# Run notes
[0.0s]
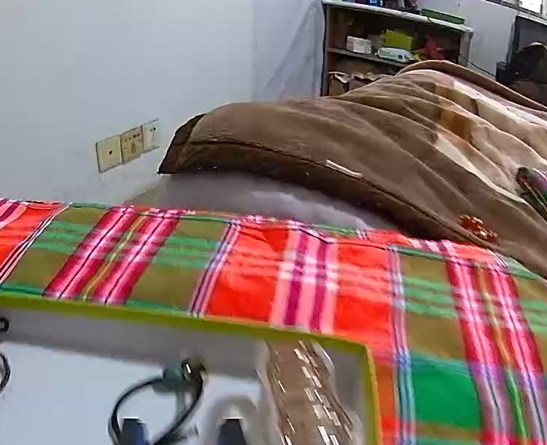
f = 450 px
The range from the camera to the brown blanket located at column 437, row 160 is 59.8 centimetres.
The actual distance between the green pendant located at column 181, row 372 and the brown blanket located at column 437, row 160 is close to 49.7 centimetres.
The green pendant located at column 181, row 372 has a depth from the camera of 22.4 centimetres.
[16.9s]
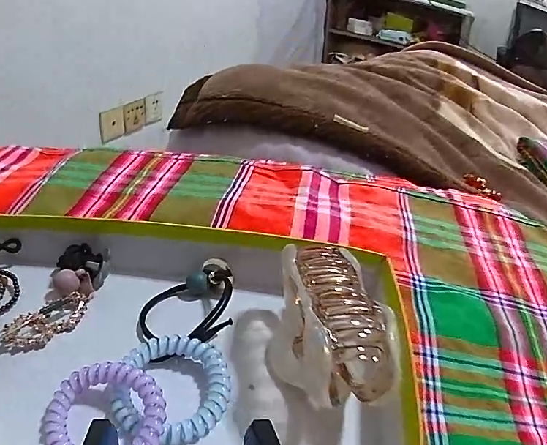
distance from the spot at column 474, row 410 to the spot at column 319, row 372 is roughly 10.1 centimetres
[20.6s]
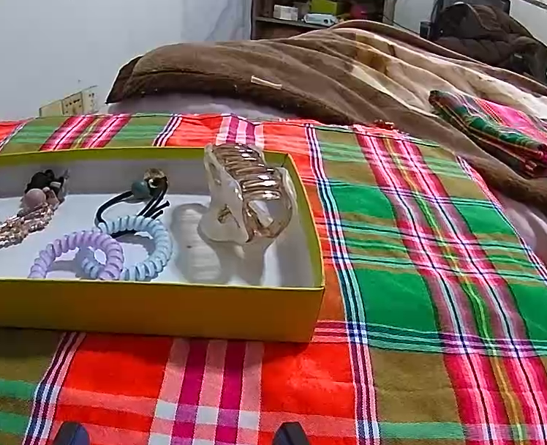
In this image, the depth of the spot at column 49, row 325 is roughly 18.8 centimetres.
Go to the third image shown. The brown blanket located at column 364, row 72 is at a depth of 76.4 centimetres.
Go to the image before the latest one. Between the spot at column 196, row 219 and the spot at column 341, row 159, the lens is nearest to the spot at column 196, row 219.
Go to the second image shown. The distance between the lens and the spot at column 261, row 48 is 172.9 centimetres.
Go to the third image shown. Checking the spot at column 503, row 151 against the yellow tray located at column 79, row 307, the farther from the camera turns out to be the spot at column 503, row 151.
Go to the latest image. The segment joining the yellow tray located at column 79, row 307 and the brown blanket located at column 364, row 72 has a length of 70.4 centimetres.
